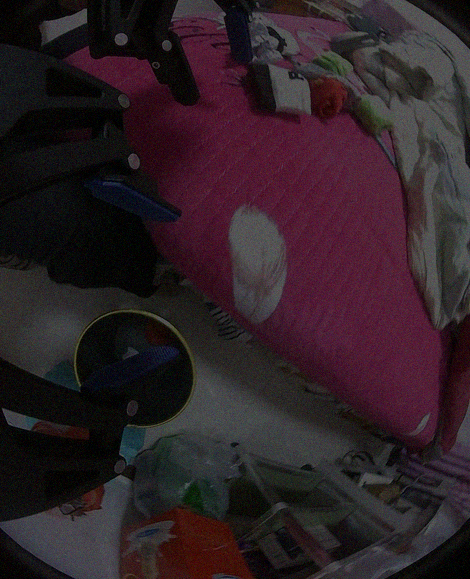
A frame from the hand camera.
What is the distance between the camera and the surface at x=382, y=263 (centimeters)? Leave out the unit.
22.0
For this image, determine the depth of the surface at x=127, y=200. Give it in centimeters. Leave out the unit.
7.9
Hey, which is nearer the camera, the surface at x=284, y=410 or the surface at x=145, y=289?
surface at x=145, y=289
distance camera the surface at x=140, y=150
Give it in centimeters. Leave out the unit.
15.8
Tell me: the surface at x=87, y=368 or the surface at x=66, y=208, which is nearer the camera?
surface at x=66, y=208
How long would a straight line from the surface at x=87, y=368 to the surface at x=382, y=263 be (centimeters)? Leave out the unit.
54.2
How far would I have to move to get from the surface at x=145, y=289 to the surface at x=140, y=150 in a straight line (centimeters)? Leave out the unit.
31.2
